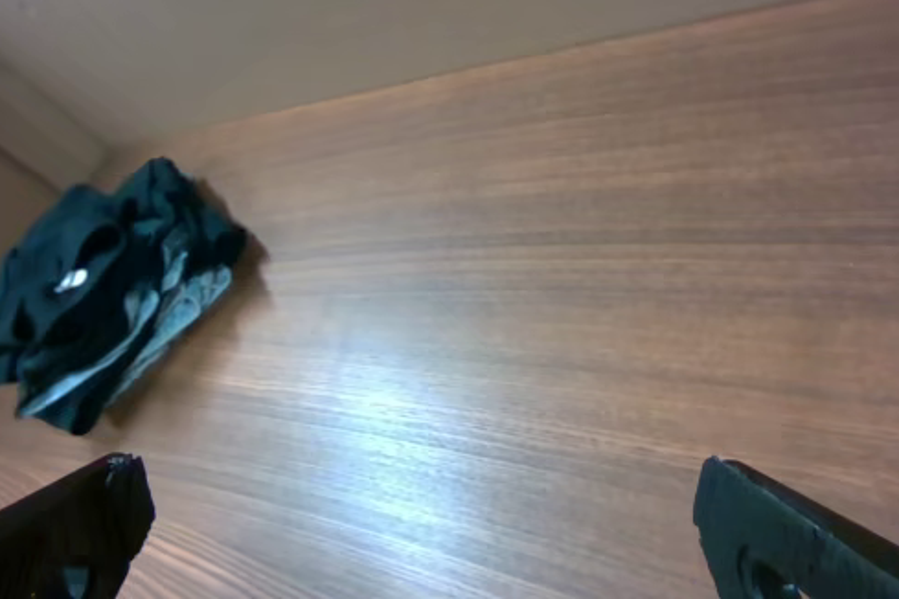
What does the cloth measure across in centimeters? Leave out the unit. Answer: 26.5
